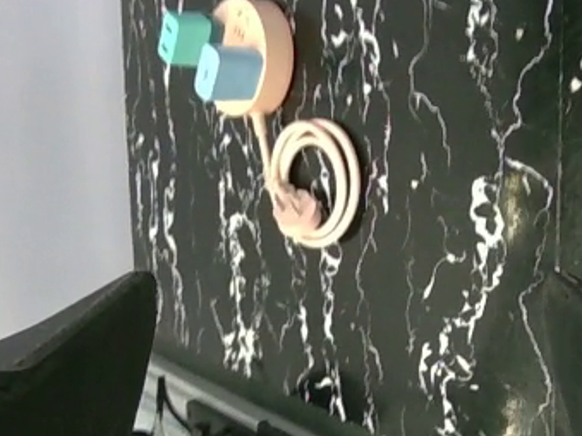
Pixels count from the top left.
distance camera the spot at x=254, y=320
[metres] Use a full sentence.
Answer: The distance from the camera to the spot at x=254, y=320 is 0.644 metres.
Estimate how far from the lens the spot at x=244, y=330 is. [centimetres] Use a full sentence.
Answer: Looking through the camera, the spot at x=244, y=330 is about 66.3 centimetres away.
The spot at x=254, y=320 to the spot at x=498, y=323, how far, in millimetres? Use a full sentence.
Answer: The segment joining the spot at x=254, y=320 and the spot at x=498, y=323 has a length of 282 millimetres.
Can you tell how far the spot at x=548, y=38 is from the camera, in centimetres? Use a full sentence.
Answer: Relative to the camera, the spot at x=548, y=38 sits at a depth of 36.7 centimetres.
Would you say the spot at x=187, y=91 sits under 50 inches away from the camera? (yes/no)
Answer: yes
